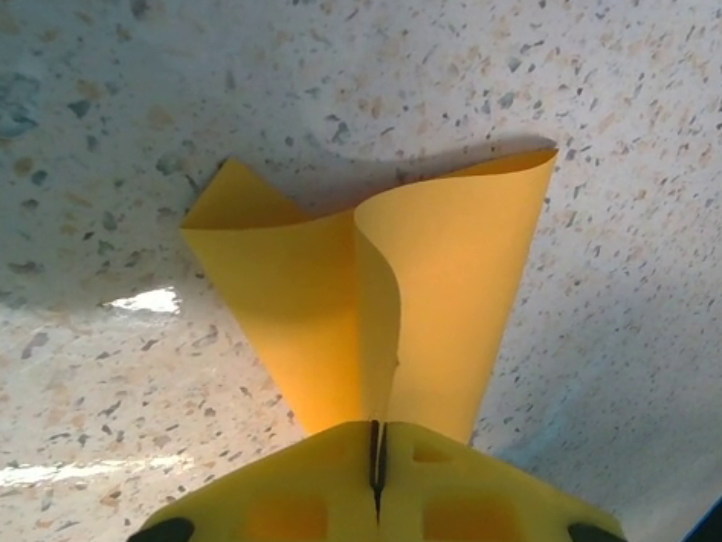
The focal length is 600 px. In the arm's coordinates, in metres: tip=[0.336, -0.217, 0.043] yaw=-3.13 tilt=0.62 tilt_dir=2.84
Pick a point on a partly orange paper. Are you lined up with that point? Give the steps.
Partly orange paper: pixel (373, 306)
Going straight down, the gripper lands at: (290, 336)
Gap right in the picture ≈ 0.018 m
Gap up in the picture ≈ 0.000 m
Picture right, in the arm's axes = (cos(yaw), sin(yaw)) = (cos(-3.13), sin(-3.13)) = (-1.000, -0.012)
Picture up, in the arm's axes = (-sin(yaw), cos(yaw)) = (0.012, -1.000)
Move = gap right · picture right + gap up · picture up = 0.018 · (-1.000, -0.012) + 0.000 · (0.012, -1.000) = (-0.018, 0.000) m
Goal = tip + move = (0.336, -0.217) + (-0.018, 0.000) = (0.318, -0.217) m
Length of the move = √((-0.018)² + 0.000²) = 0.018 m
Lined up (within 0.02 m)? 0.018 < 0.02, so yes
